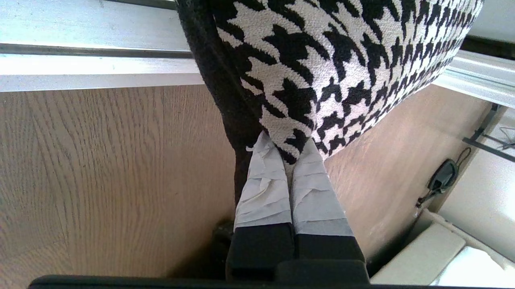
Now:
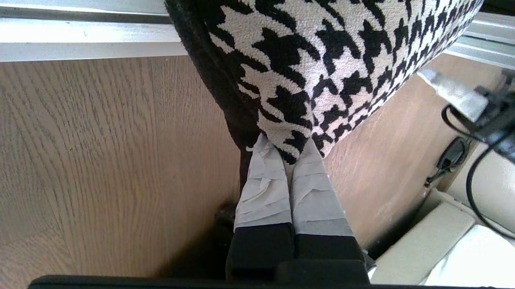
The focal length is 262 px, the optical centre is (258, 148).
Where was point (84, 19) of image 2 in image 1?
[113, 54]
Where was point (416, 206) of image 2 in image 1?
[408, 227]
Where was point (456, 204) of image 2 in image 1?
[446, 225]
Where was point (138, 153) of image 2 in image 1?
[145, 170]
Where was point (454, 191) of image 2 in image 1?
[445, 212]
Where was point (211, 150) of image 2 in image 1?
[213, 169]
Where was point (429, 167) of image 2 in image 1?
[420, 188]
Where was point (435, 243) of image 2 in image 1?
[427, 264]
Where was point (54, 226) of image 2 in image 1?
[61, 239]
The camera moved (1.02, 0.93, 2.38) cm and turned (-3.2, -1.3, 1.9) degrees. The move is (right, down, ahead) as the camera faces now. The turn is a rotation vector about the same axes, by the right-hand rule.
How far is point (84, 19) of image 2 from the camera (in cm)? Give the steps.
Match in image 1: (113, 54)
Lens distortion: small
Corrected for the turn = (113, 54) rotated by (3.2, 1.3, -1.9) degrees = (114, 43)
Parallax in x = 114 - 84 = 30 px
Pixels from centre = 114 - 258 = -144 px
Depth = (focal length · move right - pixels from centre · move ahead) / parallax = (262 · 1.02 - (-144) · 2.38) / 30 = (267.24 - (-342.72)) / 30 = 609.96 / 30 = 20.3 cm
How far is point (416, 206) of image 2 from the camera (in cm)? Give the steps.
Match in image 1: (408, 227)
Lens distortion: small
Corrected for the turn = (408, 227) rotated by (3.2, 1.3, -1.9) degrees = (416, 207)
Parallax in y = 207 - 206 = 1 px, too small to triangulate
Depth by eye ≈ 206.4 cm
